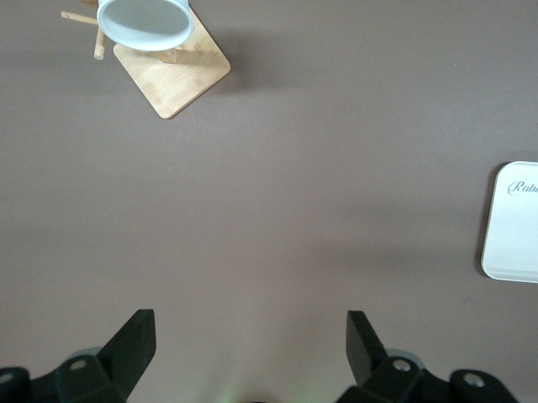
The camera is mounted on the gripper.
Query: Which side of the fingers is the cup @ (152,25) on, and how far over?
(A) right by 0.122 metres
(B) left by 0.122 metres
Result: (B)
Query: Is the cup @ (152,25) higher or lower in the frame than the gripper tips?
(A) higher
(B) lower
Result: (A)
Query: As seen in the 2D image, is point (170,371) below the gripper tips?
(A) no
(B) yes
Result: (B)
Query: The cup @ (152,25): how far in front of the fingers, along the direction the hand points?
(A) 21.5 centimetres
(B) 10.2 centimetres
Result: (A)
